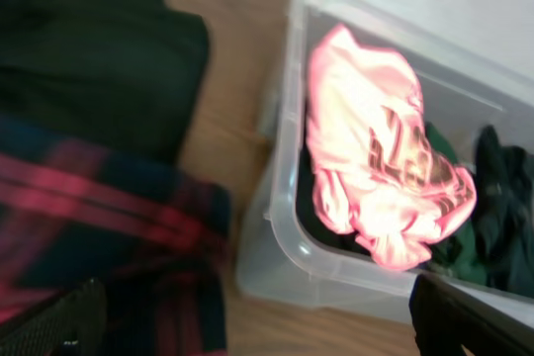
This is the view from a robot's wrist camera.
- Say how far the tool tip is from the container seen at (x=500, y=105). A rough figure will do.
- about 17 in
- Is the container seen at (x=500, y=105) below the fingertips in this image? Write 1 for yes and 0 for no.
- 0
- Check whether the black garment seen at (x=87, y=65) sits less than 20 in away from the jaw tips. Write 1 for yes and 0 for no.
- 1
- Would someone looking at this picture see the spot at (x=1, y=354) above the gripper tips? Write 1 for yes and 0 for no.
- 0
